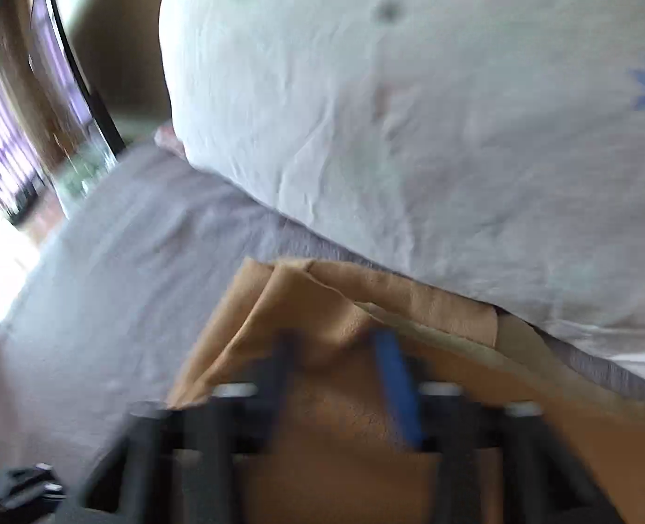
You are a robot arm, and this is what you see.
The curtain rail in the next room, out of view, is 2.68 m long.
Prompt: Which has the larger depth value, pixel column 392, row 82 or pixel column 374, row 249?
Response: Pixel column 374, row 249

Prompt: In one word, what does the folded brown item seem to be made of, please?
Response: Fabric

Prompt: How far is the tan cloth seen at column 339, row 475 from where the picture was taken? No need to be exact. Spell it out.
Response: Ten centimetres

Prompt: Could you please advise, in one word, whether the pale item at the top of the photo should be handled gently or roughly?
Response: Gently

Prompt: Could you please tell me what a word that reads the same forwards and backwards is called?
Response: A word that reads the same in both directions is called a palindrome.

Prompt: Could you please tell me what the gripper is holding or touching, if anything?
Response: The gripper's jaws are open over the folded brown cloth, and it doesn't appear to be gripping anything.

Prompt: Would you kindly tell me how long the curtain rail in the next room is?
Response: 2.68 m

Prompt: Straight-line distance, pixel column 450, row 72 to pixel column 515, row 148? No need to be exact. Spell it out.
Response: Four centimetres

